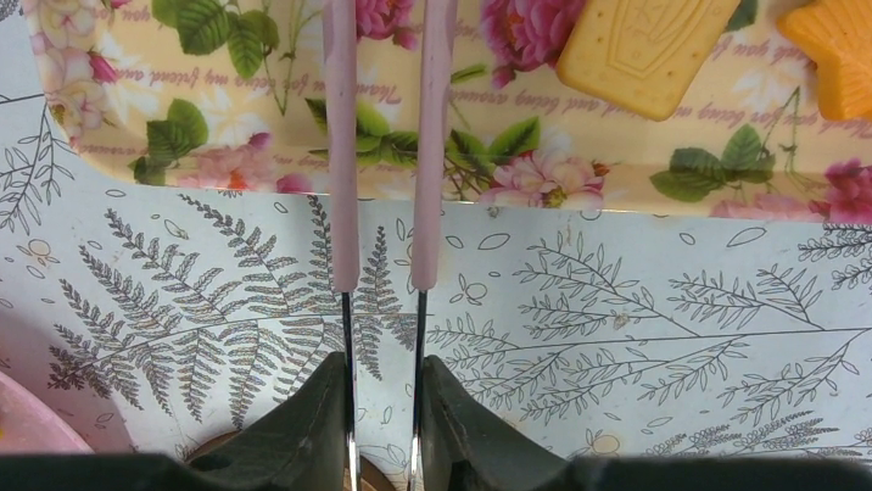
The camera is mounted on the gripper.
> Seen in this image, does the orange star-shaped sweet at 843,31 lie right or left of the gripper?
[a] left
[b] right
b
> Is the claw left of the floral tray at 183,82?
[a] No
[b] Yes
a
